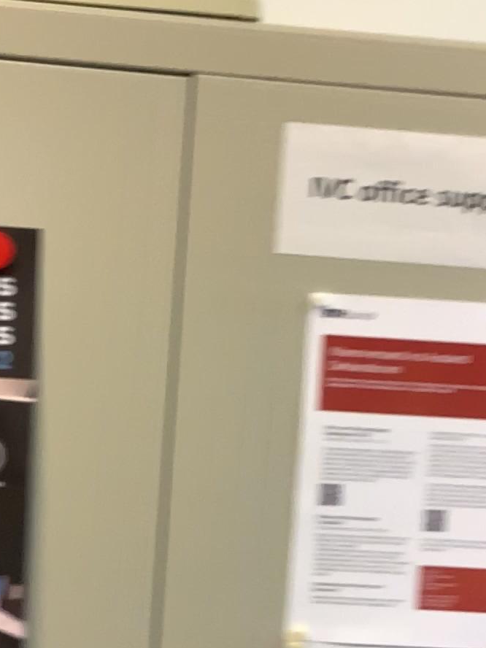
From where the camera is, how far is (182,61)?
38.1 inches

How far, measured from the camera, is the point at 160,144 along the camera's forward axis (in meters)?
0.97

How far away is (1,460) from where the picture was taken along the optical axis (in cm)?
94

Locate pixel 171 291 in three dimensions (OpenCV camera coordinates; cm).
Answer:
(-6, -3, 97)

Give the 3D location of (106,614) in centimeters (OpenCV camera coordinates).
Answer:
(-11, 24, 96)

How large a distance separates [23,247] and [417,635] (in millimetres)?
466

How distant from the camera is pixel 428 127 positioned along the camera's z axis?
1.00 meters

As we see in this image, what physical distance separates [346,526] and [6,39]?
1.58 ft

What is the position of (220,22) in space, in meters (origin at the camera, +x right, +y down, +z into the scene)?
(-0.02, -0.24, 0.99)

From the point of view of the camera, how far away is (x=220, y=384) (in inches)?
38.3

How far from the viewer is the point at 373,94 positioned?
39.0 inches

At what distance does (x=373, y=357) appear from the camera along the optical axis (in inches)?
38.9

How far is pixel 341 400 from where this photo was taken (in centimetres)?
98

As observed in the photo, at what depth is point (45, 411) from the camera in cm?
95
